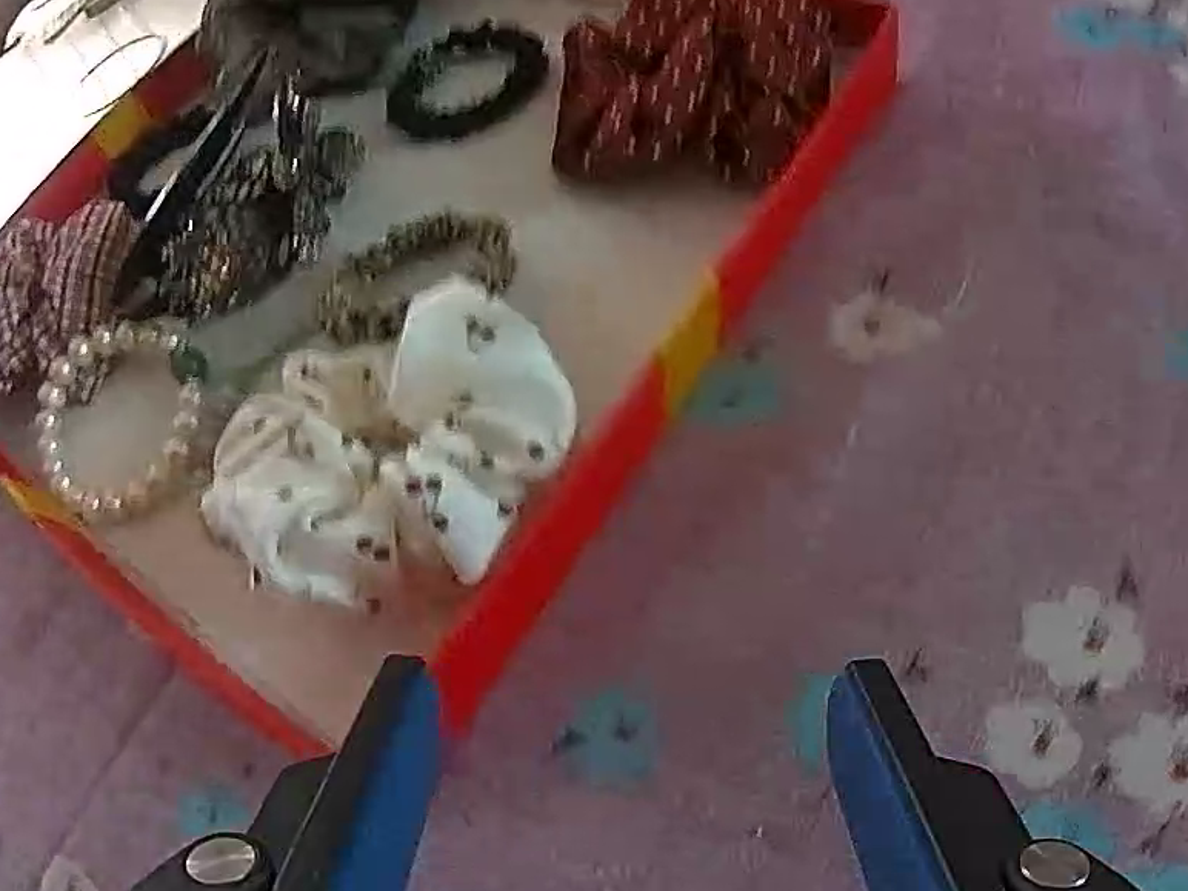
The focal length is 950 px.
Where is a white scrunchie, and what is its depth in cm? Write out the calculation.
Pixel: (379, 450)
Edges: (271, 585), (526, 320)
Size in pixels = sqrt((526 - 271)^2 + (585 - 320)^2) = 368 px
Real size ≈ 7.9 cm
Depth = focal length * real size / size in pixels = 950 * 7.9 / 368 = 20.4 cm
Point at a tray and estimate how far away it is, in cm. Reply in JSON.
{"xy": [634, 277], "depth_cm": 25.6}
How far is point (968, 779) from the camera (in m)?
0.086
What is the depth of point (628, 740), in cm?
19.5
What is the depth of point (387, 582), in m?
0.201
